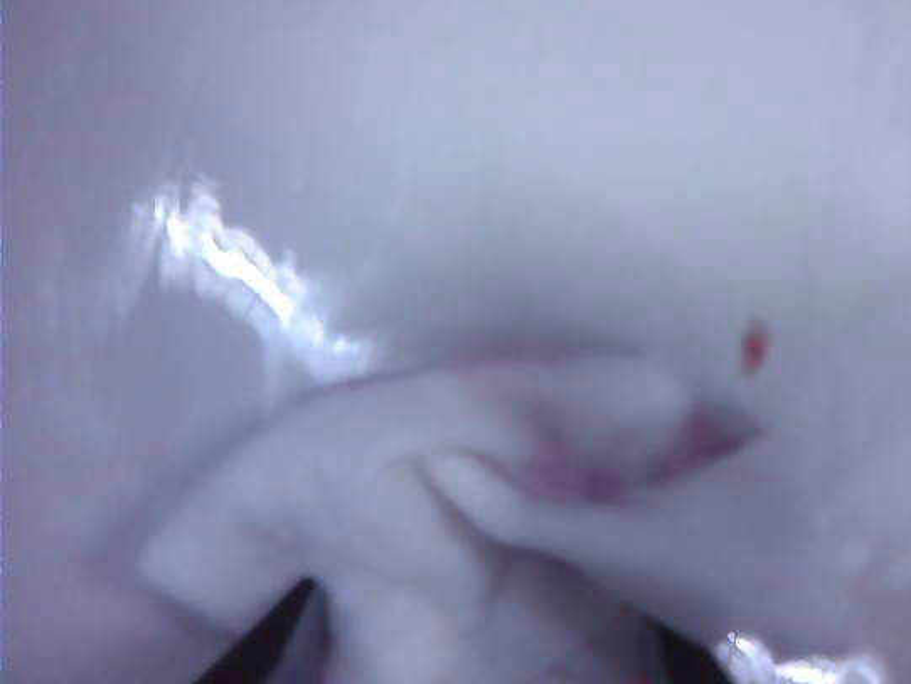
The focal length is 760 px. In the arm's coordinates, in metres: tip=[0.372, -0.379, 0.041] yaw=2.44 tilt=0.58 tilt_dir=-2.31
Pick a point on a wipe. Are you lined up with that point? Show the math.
Wipe: pixel (507, 499)
Where the gripper would land: (478, 587)
Gap right in the picture ≈ 0.003 m
Gap up in the picture ≈ 0.012 m
Picture right, in the arm's axes = (cos(yaw), sin(yaw)) = (cos(2.44), sin(2.44)) = (-0.764, 0.645)
Picture up, in the arm's axes = (-sin(yaw), cos(yaw)) = (-0.645, -0.764)
Move = gap right × picture right + gap up × picture up = 0.003 × (-0.764, 0.645) + 0.012 × (-0.645, -0.764) = (-0.010, -0.007) m
New position = tip + move = (0.372, -0.379) + (-0.010, -0.007) = (0.362, -0.386) m
Distance to move = √((-0.010)² + (-0.007)²) = 0.012 m
Lined up (within 0.02 m)? 0.012 < 0.02, so yes
